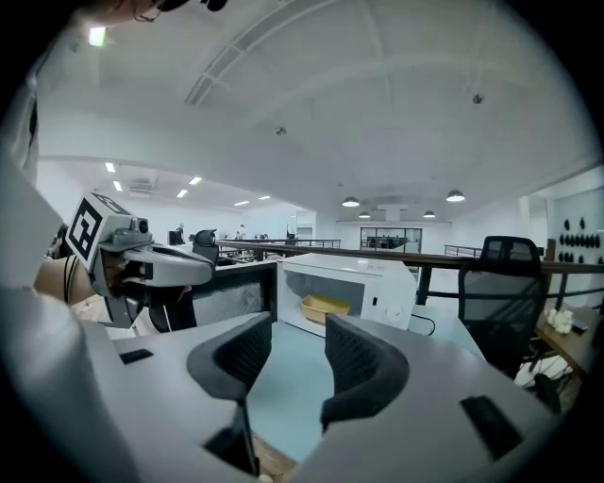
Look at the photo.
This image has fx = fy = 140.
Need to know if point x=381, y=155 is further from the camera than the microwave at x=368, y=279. yes
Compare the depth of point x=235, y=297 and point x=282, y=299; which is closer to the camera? point x=235, y=297
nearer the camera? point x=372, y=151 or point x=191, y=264 point x=191, y=264
